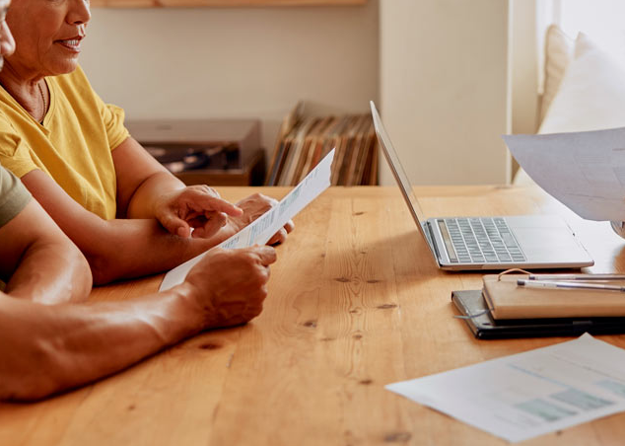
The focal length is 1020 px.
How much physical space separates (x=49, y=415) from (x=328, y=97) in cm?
290

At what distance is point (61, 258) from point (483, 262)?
25.0 inches

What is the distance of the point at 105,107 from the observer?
204cm

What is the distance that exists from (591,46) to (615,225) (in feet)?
5.78

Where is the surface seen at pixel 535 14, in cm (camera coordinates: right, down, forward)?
(82, -76, 369)

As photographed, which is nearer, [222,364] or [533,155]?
[222,364]

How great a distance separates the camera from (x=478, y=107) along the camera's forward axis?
11.2 feet

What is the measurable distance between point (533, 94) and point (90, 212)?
241 centimetres

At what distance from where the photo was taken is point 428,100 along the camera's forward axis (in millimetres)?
3411

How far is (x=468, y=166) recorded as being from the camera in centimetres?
345

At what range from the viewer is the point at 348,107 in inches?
153

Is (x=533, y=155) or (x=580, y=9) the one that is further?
(x=580, y=9)

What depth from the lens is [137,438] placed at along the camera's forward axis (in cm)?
102

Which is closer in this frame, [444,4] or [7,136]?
[7,136]

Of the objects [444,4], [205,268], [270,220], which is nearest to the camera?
[205,268]

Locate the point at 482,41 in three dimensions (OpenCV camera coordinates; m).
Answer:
(0.56, -0.60, 3.35)

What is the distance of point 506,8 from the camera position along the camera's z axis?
3329 mm

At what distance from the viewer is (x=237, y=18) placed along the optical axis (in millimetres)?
3843

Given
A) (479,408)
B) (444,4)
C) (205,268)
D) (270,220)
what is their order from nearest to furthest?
(479,408) → (205,268) → (270,220) → (444,4)

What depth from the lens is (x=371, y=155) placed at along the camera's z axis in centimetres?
354

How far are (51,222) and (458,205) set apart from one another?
89 cm

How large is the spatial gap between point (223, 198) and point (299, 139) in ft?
4.94

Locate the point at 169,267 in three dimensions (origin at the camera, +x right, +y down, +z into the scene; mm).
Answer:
(-232, 72, 1661)
